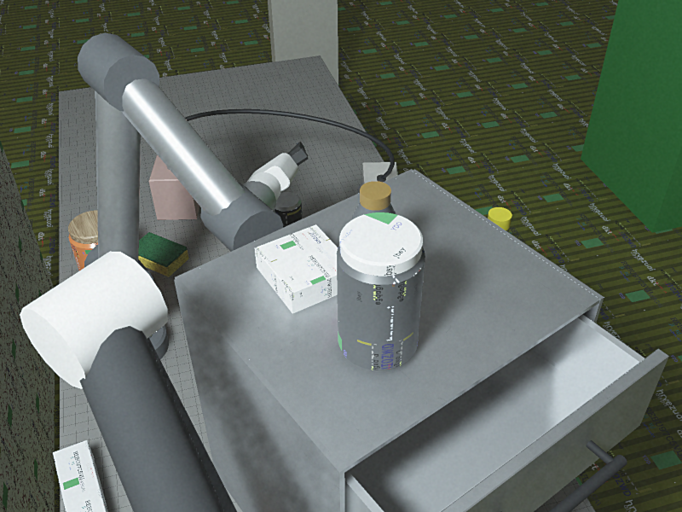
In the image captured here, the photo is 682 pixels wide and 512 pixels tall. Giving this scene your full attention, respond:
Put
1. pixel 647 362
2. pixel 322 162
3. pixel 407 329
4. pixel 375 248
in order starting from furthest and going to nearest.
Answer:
pixel 322 162
pixel 647 362
pixel 407 329
pixel 375 248

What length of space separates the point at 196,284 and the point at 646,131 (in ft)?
6.469

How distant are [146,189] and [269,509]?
0.864m

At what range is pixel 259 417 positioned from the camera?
727mm

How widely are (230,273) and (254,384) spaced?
0.142 meters

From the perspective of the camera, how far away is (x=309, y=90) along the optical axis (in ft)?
6.015

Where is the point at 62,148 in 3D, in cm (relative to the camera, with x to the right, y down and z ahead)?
(-61.9, -23.8, 164.3)

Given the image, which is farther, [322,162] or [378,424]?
[322,162]

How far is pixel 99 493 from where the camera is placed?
3.118 ft

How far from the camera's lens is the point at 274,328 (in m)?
0.726

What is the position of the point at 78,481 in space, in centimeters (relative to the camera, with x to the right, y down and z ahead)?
(-34.3, 29.4, 96.4)

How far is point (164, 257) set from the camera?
1.315 m

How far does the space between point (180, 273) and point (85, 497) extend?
18.62 inches

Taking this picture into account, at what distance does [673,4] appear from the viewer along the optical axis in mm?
2114

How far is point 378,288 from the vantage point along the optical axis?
609 mm

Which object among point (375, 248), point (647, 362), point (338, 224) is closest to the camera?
point (375, 248)

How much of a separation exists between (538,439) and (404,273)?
0.610 ft

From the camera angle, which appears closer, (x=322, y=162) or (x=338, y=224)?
(x=338, y=224)

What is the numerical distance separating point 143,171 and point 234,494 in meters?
0.827

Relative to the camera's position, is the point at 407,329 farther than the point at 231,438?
No

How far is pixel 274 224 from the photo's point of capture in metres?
0.908

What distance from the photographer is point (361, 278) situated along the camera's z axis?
610 millimetres

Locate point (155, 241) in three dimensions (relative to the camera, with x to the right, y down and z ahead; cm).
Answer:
(-33.8, -2.6, 134.8)
